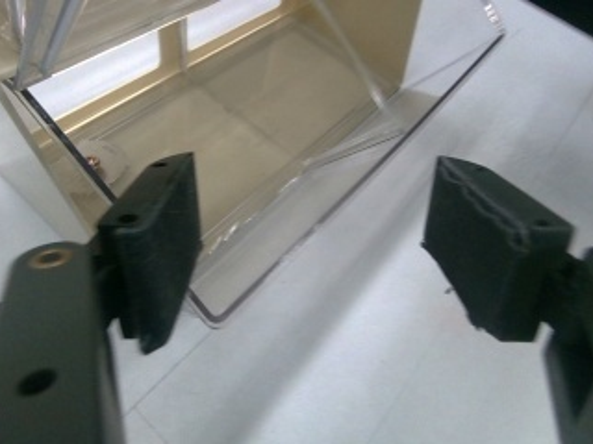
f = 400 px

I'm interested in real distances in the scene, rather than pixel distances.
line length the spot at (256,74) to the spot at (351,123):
3 inches
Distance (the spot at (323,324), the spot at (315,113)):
6 inches
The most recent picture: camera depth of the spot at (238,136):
11 inches
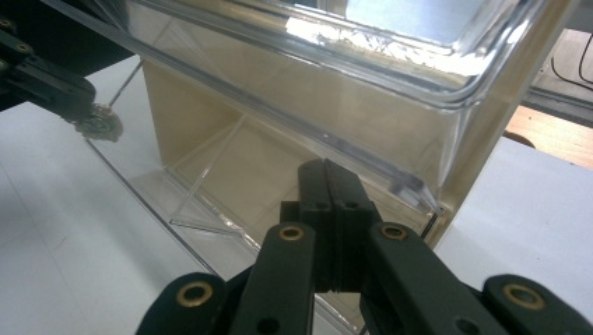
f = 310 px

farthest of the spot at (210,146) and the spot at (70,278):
the spot at (210,146)
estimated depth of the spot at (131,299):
9 inches
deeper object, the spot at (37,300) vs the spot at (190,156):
the spot at (190,156)
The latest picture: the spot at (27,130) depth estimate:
15 inches
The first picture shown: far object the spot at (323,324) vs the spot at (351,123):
the spot at (351,123)
